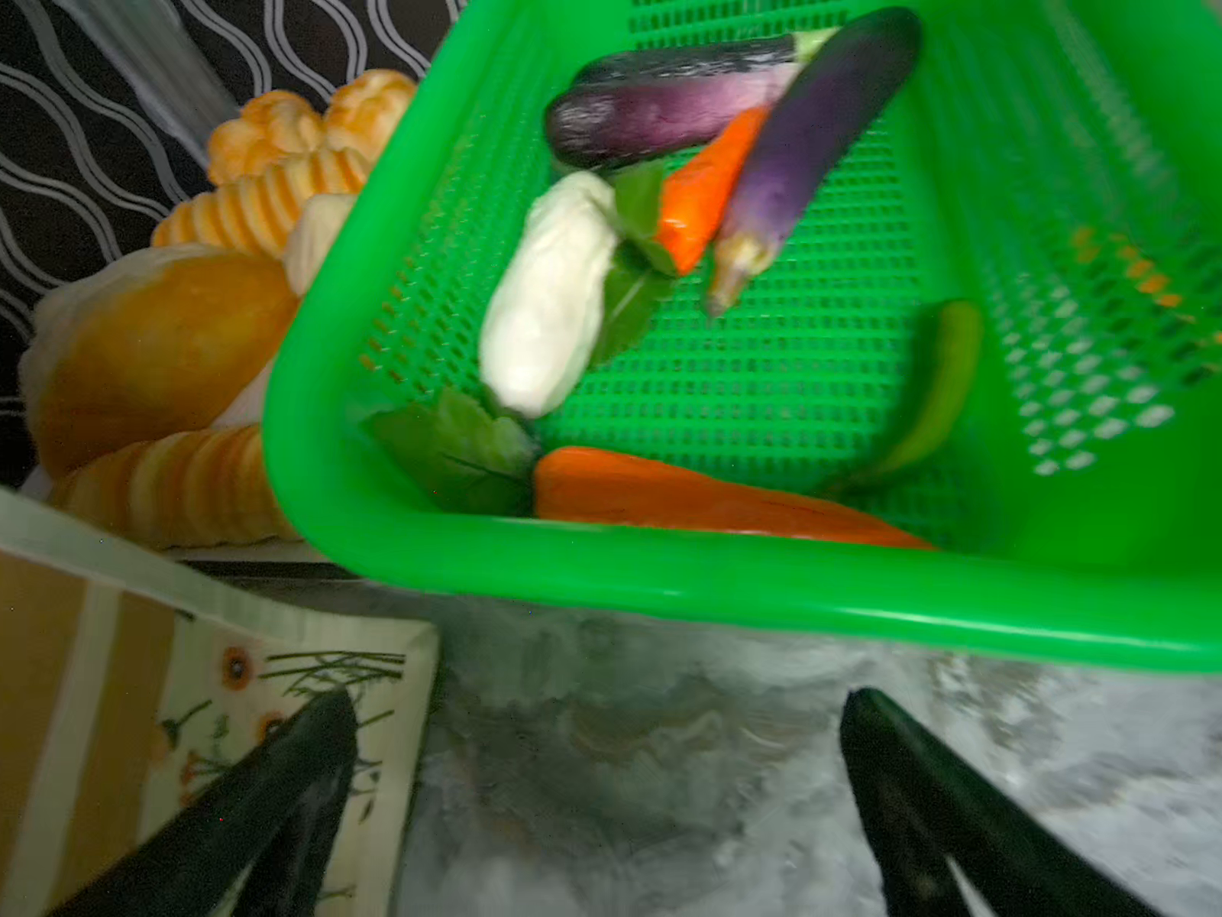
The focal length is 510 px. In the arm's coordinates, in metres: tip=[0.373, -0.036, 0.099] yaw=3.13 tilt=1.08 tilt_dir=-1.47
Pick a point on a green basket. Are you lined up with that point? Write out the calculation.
Green basket: pixel (1090, 150)
Where the gripper would land, going straight down: (653, 760)
Error right in the image ≈ 0.160 m
Error up in the image ≈ 0.150 m
Image right, in the arm's axes = (cos(yaw), sin(yaw)) = (cos(3.13), sin(3.13)) = (-1.000, 0.012)
Image up, in the arm's axes = (-sin(yaw), cos(yaw)) = (-0.012, -1.000)
Move = error right · image right + error up · image up = 0.160 · (-1.000, 0.012) + 0.150 · (-0.012, -1.000) = (-0.162, -0.148) m
Goal = tip + move = (0.373, -0.036) + (-0.162, -0.148) = (0.211, -0.184) m
Distance to move = √((-0.162)² + (-0.148)²) = 0.219 m
Lined up (within 0.02 m)? 0.219 ≥ 0.02, so no
